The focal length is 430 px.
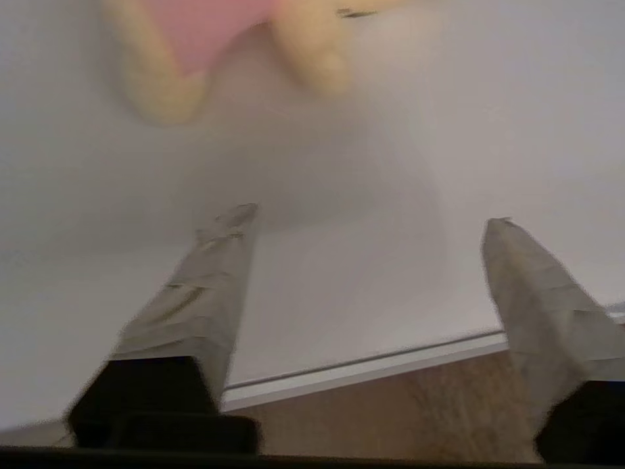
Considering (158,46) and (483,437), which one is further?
(483,437)

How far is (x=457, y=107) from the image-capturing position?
217 millimetres

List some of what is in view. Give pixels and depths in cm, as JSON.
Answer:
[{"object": "cream-yellow toy", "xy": [172, 93], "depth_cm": 18.6}]

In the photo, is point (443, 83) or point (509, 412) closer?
point (443, 83)

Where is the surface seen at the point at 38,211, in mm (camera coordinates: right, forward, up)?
(-106, 170, 9)

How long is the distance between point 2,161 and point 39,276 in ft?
0.16

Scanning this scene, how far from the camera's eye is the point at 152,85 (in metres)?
0.18

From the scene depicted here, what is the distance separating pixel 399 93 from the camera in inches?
8.31

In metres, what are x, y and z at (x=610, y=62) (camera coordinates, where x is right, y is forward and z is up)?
(0.178, 0.247, 0.102)

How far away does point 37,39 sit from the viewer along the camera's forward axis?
0.18 m

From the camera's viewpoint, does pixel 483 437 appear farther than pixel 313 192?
Yes

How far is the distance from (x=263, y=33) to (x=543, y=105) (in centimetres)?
15.4

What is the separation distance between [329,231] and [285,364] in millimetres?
60

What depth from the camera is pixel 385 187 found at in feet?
0.66

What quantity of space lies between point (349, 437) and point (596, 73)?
1.936 feet

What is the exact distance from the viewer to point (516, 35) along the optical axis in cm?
23.4

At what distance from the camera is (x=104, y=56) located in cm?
18.5

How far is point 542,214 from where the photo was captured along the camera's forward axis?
0.715 feet
